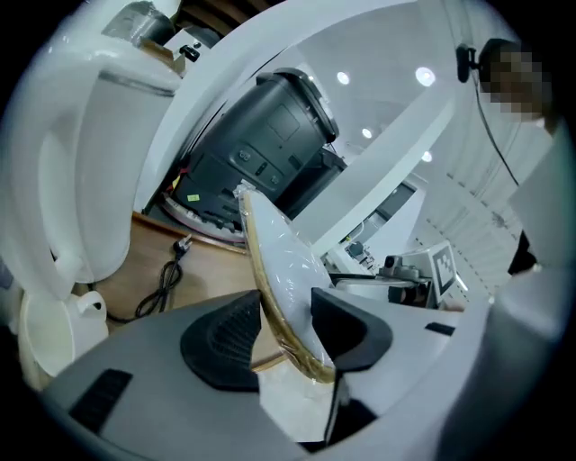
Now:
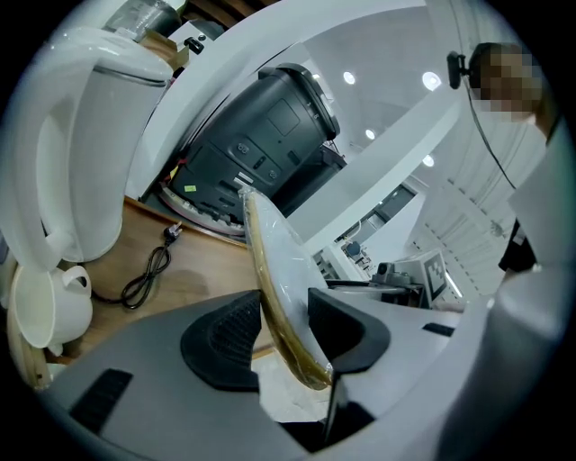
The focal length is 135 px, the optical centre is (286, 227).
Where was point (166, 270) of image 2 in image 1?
[178, 285]
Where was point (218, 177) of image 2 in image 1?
[220, 185]
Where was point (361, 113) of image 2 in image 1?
[357, 113]
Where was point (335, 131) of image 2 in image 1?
[334, 134]
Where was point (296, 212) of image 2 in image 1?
[300, 216]
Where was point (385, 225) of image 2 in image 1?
[387, 223]
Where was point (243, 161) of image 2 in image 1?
[245, 168]
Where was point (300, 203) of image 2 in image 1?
[303, 207]
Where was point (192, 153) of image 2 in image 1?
[193, 162]
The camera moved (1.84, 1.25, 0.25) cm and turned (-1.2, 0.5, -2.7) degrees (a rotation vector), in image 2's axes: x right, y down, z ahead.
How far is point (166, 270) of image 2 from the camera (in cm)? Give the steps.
In image 1: (178, 285)
Lens distortion: too large to triangulate
Depth by eye ≈ 19.3 cm
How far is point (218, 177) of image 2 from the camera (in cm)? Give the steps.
In image 1: (220, 185)
Lens distortion: too large to triangulate
Depth by eye ≈ 63.9 cm
